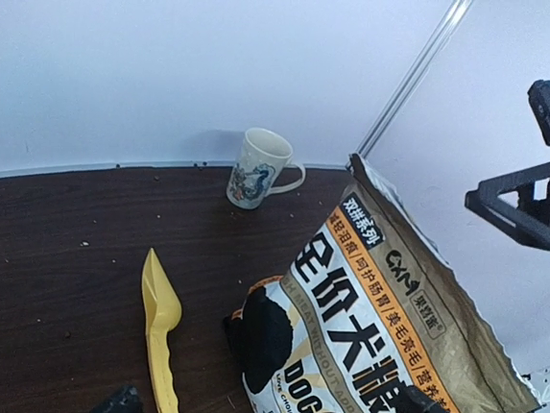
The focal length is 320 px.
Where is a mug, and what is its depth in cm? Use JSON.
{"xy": [265, 156], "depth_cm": 53.7}
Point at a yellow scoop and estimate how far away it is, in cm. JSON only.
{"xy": [163, 306], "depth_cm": 37.2}
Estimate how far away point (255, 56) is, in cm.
55.1
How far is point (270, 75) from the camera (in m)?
0.60
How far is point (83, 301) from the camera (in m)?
0.38
